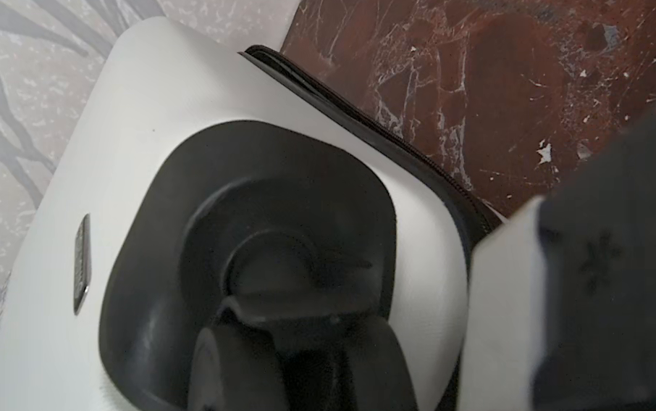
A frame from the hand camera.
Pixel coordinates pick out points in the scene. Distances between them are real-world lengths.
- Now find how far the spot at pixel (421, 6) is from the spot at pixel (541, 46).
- ~139 mm
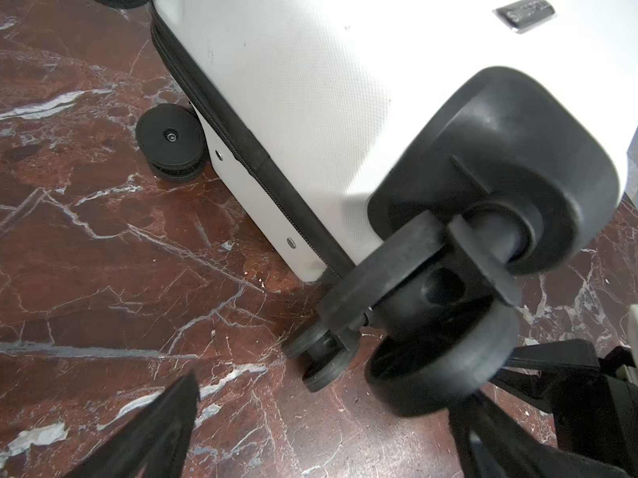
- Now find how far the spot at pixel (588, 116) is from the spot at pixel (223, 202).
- ~280 mm
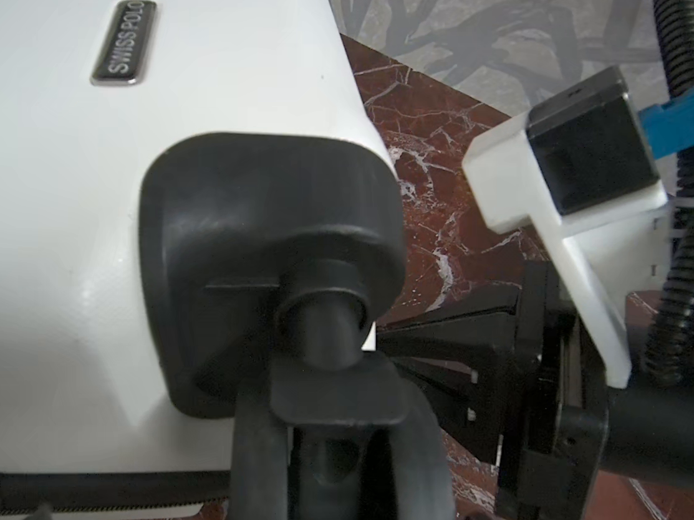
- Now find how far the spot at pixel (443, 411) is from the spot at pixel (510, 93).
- ~575 mm
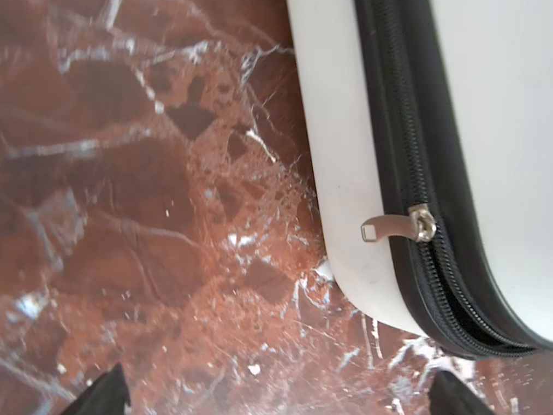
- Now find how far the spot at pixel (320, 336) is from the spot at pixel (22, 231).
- ~181 mm
